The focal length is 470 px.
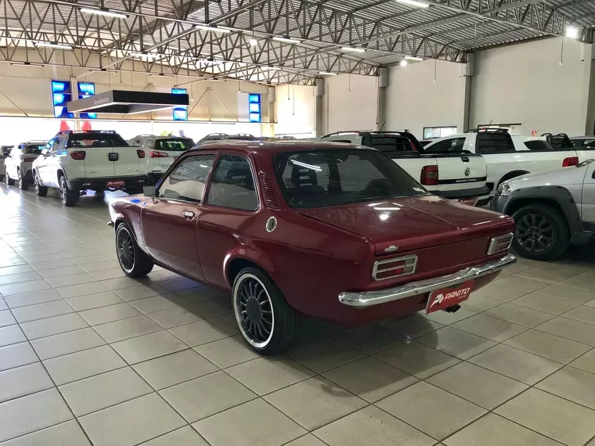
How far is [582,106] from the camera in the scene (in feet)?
56.0

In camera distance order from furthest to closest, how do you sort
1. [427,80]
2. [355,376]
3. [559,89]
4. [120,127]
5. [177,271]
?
[120,127], [427,80], [559,89], [177,271], [355,376]

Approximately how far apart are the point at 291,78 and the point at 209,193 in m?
29.4

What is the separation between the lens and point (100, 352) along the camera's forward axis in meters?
3.74

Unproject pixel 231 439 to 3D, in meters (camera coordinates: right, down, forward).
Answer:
(-0.36, 1.19, 2.61)

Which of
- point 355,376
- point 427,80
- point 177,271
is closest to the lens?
point 355,376

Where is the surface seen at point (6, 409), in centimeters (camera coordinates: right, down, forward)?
(-181, 116, 294)

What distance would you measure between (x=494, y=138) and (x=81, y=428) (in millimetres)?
9864

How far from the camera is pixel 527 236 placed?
6527 millimetres

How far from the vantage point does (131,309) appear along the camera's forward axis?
470 cm

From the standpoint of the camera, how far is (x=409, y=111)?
24.1m

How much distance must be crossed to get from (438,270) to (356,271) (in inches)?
26.4

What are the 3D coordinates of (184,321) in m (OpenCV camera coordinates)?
(-1.04, 0.91, 4.36)

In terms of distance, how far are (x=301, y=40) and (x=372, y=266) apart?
15235mm

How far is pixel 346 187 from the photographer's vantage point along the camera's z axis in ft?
12.7

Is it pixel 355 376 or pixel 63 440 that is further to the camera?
pixel 355 376

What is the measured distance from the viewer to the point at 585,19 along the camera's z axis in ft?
53.2

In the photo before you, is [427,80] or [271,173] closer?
[271,173]

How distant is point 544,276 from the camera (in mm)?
5707

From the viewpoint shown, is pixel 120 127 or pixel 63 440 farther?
pixel 120 127

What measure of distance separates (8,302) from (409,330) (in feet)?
13.5

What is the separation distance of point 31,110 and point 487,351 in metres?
29.5

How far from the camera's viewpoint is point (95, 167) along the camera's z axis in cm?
1125
